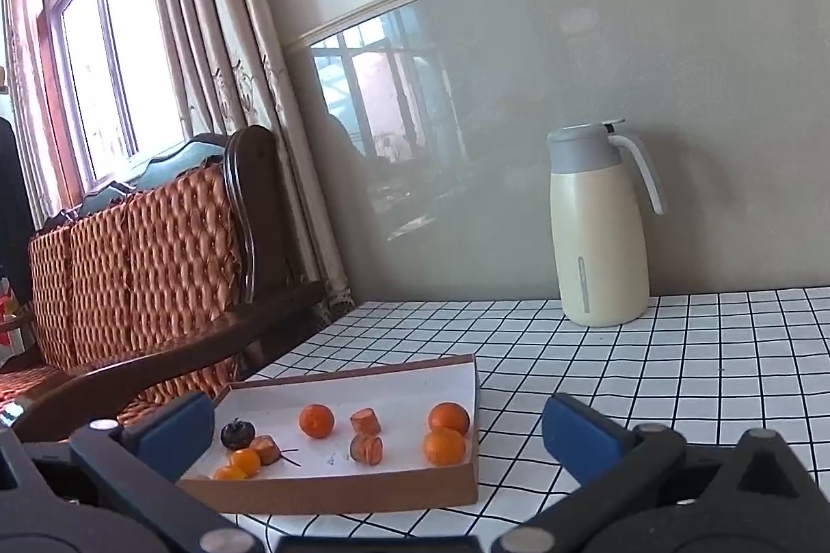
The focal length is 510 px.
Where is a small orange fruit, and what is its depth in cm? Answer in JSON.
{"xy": [443, 446], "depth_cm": 45.6}
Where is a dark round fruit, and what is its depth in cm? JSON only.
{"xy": [238, 433], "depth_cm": 57.1}
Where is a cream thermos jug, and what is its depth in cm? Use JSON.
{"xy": [598, 239], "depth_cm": 62.9}
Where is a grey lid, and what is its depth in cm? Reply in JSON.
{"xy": [583, 146], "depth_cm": 60.9}
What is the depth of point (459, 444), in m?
0.458
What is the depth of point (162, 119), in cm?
147.4
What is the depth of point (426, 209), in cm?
93.2
